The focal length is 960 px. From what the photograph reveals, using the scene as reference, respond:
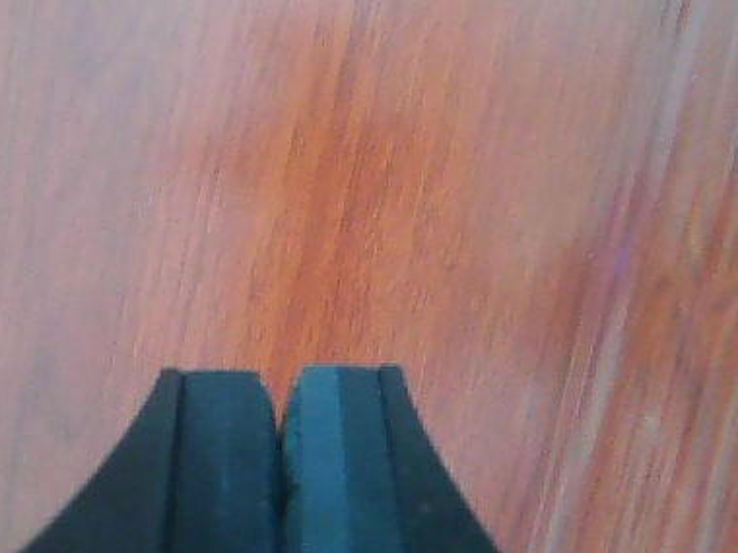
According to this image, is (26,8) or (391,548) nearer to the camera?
(391,548)

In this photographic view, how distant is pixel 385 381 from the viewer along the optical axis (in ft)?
0.34

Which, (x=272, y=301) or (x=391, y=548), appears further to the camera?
(x=272, y=301)

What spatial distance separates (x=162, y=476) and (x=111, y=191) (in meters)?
0.18

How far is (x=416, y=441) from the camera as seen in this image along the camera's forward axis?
0.10 metres

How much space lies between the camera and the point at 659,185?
0.780 ft

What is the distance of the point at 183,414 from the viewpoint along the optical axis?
0.314ft

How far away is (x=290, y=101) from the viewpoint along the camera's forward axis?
0.801 feet

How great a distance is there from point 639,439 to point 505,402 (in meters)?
0.03

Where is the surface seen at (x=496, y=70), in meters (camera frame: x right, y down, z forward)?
(0.032, -0.051, 0.238)

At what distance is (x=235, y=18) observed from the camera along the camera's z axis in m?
0.24

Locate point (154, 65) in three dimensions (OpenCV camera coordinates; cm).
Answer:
(-5.5, -5.5, 24.1)

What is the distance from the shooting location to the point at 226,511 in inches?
3.36

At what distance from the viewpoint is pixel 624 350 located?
9.78 inches

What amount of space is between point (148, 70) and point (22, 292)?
7.0cm

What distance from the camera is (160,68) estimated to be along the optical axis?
0.792 ft

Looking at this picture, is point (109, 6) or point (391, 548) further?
point (109, 6)

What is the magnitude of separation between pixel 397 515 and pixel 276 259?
17.6cm

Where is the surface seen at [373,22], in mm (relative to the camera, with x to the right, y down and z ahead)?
(1, -64, 239)

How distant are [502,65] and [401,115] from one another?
2.8 cm
